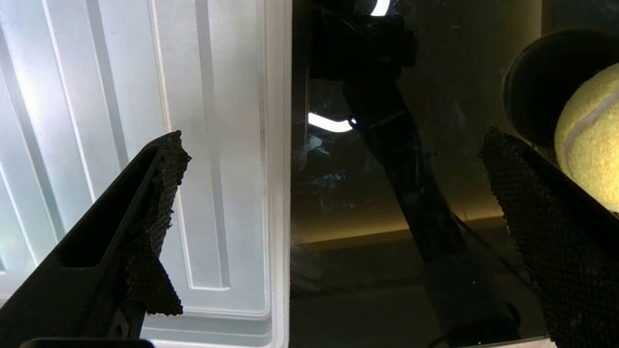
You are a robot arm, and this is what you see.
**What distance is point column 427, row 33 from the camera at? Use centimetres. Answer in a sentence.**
The z-distance from the camera to point column 427, row 33 is 17.9 centimetres.

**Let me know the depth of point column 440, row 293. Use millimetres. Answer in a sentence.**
The camera sees point column 440, row 293 at a depth of 258 millimetres.

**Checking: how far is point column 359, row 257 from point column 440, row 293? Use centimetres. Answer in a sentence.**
Measured point to point, point column 359, row 257 and point column 440, row 293 are 6.0 centimetres apart.

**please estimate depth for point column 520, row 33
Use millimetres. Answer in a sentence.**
From where the picture was taken, point column 520, row 33 is about 178 millimetres away.

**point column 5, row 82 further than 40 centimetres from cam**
no

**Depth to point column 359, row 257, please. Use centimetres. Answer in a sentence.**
The depth of point column 359, row 257 is 24.5 centimetres.

